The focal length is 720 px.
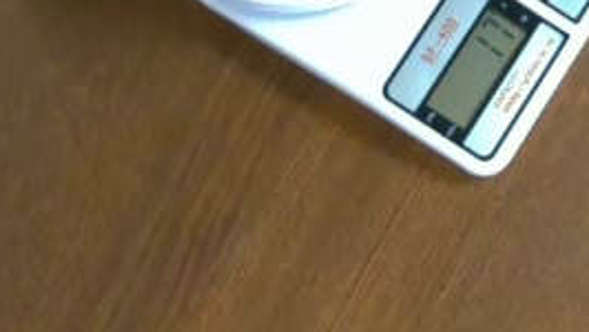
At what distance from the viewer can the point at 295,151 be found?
0.336 m

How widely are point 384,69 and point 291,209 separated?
0.250ft

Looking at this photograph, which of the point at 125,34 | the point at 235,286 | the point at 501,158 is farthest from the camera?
the point at 125,34

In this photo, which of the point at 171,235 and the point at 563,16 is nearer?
the point at 563,16

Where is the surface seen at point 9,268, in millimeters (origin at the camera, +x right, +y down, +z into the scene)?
(-125, 47, 361)

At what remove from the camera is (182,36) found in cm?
35.8

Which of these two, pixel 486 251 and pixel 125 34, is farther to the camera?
pixel 125 34

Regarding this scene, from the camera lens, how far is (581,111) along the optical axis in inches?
12.09

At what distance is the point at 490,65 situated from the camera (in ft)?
0.991

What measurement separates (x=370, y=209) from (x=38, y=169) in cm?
15.6

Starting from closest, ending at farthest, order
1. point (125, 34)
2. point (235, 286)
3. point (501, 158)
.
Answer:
1. point (501, 158)
2. point (235, 286)
3. point (125, 34)

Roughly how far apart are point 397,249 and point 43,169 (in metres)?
0.169

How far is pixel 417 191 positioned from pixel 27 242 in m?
0.179

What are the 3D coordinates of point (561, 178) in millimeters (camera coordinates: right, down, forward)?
(118, 5, 305)

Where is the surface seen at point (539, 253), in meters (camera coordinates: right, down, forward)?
(0.107, 0.039, 0.303)

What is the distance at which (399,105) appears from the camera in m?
0.306

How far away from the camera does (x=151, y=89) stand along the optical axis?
35.8 centimetres

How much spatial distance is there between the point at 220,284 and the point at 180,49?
0.365 ft

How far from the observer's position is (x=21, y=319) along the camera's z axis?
356 millimetres

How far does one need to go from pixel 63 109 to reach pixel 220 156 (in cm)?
7.9

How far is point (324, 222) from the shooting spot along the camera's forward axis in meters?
0.328

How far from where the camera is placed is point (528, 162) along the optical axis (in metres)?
0.310
